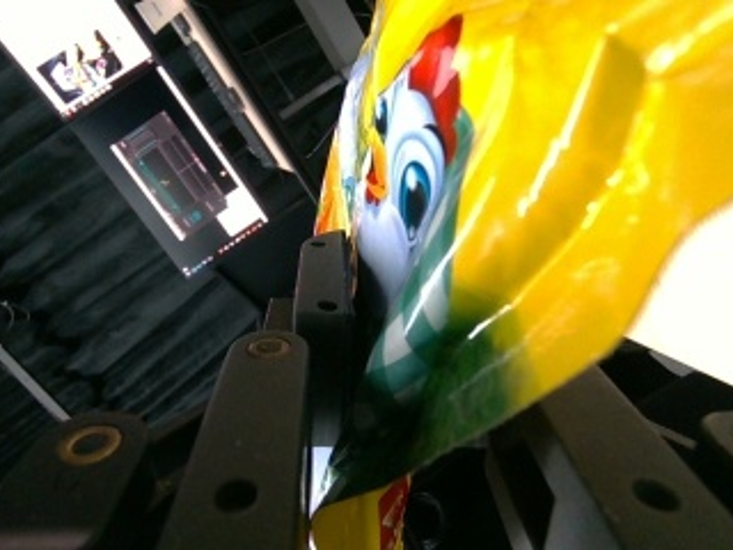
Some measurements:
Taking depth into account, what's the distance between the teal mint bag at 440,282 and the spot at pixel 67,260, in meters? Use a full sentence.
There isn't a teal mint bag in this view.
